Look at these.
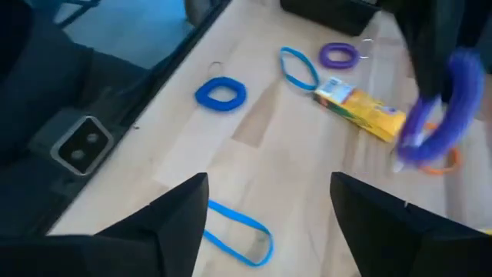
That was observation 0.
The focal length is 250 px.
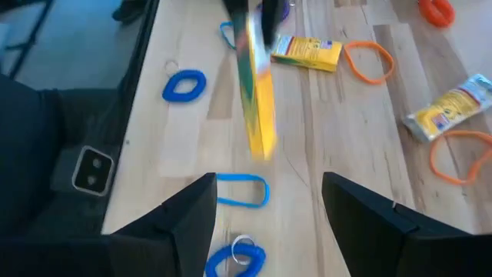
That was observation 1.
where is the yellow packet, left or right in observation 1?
right
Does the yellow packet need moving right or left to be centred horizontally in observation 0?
left
